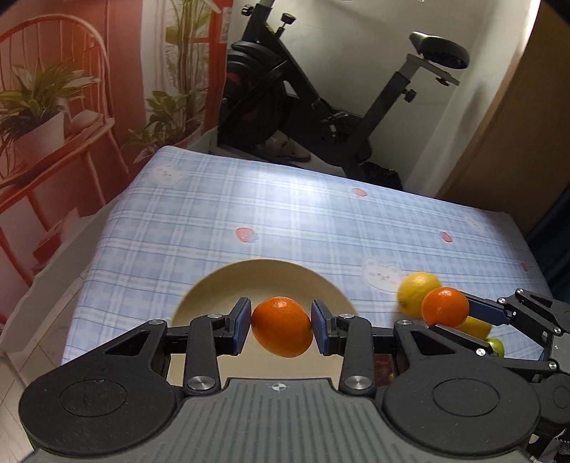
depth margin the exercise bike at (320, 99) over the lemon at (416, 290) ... 47.9 cm
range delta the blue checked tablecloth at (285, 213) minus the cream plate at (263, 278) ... 9.0 cm
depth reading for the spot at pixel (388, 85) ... 73.6 cm
